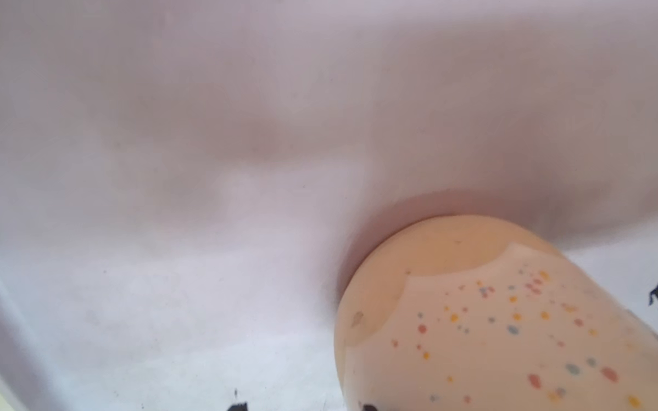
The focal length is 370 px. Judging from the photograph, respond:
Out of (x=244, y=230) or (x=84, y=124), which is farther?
(x=244, y=230)

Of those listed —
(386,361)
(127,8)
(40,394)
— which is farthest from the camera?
(40,394)

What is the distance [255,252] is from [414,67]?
72mm

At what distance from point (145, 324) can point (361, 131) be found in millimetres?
98

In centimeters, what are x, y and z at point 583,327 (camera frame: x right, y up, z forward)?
(5.9, -2.7, 8.9)

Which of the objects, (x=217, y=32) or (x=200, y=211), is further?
(x=200, y=211)

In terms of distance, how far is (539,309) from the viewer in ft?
0.311

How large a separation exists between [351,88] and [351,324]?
0.222 feet

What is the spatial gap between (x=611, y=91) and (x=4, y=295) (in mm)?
199

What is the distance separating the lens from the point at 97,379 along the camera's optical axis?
0.134m

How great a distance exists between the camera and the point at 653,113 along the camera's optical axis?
13.6 centimetres

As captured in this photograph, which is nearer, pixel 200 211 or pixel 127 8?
pixel 127 8

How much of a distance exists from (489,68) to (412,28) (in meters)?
0.028

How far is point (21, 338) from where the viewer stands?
11.3cm

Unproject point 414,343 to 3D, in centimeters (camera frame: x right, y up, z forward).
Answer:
(2.2, -3.4, 9.8)

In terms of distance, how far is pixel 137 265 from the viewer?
113 mm

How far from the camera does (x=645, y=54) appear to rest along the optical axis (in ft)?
0.398

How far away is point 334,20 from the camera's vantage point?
0.090 metres

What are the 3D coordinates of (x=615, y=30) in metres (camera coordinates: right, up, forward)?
(0.082, 0.047, 0.114)

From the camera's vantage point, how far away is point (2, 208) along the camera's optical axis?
9.2 centimetres

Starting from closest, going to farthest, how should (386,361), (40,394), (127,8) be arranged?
1. (127,8)
2. (386,361)
3. (40,394)

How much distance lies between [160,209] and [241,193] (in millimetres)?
24

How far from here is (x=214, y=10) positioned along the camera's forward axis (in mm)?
82
